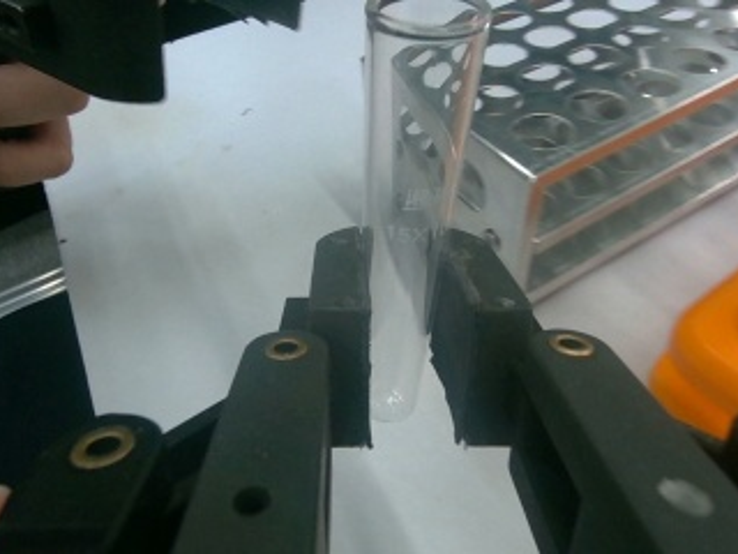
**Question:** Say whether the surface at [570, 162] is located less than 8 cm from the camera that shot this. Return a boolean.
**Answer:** false

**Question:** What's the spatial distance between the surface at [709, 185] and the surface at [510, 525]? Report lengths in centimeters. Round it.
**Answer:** about 17 cm

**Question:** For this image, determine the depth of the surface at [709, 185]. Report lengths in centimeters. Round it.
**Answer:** about 22 cm

